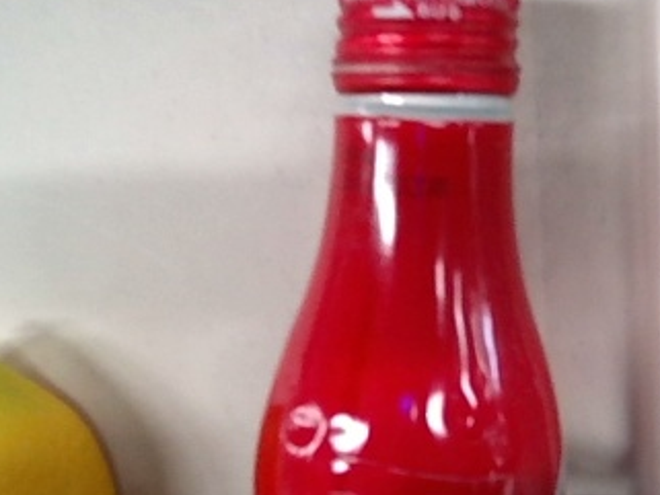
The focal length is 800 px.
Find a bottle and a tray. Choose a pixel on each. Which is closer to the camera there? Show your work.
Bottle: pixel (410, 389), depth ~ 12.0 cm
Tray: pixel (77, 81), depth ~ 16.7 cm
Compare the depths: 12.0 < 16.7
Closer to the camera: bottle
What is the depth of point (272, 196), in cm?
16.4
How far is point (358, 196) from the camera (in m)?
0.124
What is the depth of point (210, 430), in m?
0.177
